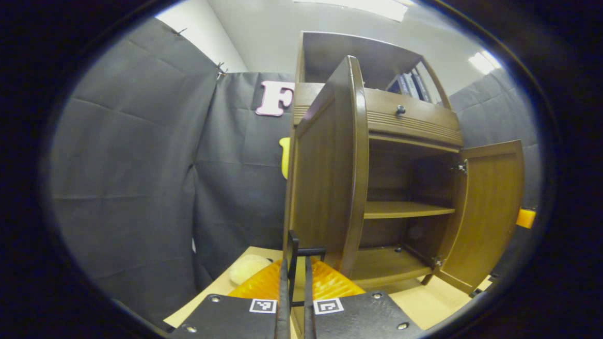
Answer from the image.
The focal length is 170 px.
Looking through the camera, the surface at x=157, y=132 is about 0.598 metres away.
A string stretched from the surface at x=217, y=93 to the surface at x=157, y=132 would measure 0.682 metres.
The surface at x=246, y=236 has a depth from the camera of 0.971 metres.
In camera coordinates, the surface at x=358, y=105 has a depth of 0.123 metres.
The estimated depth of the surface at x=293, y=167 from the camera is 0.423 metres.
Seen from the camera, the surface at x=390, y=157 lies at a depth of 0.753 metres.
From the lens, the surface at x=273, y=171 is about 1.074 metres away.
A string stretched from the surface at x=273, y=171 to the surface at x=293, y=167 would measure 0.671 metres.
